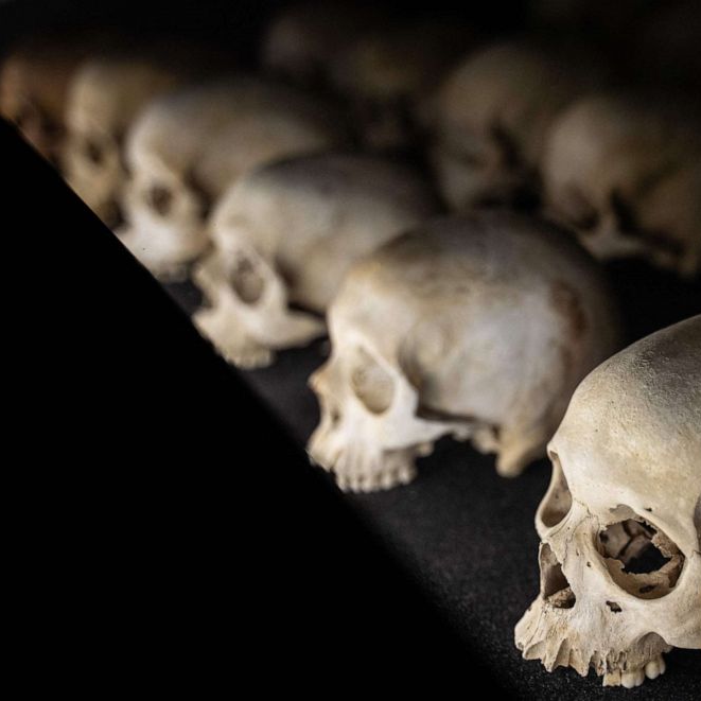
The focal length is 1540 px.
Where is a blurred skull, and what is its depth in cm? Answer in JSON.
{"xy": [208, 158], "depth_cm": 105.3}
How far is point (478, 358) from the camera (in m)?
0.80
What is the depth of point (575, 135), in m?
1.02
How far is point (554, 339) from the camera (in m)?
0.80
